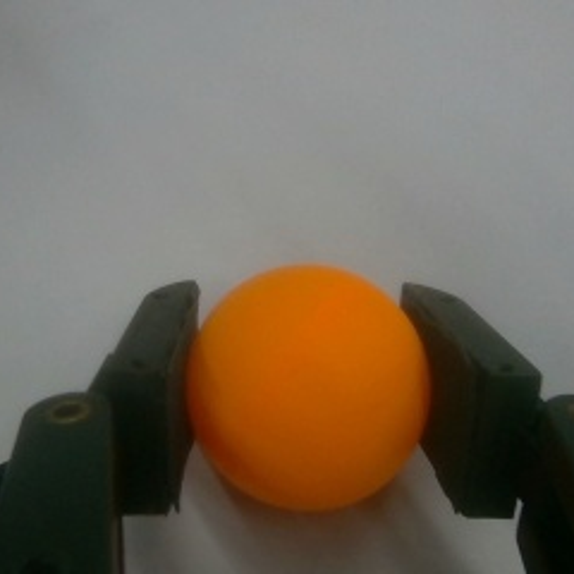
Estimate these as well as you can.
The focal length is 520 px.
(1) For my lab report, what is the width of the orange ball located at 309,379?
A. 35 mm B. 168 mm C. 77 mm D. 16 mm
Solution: A.
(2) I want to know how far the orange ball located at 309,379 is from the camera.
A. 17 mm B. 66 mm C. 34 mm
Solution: B.
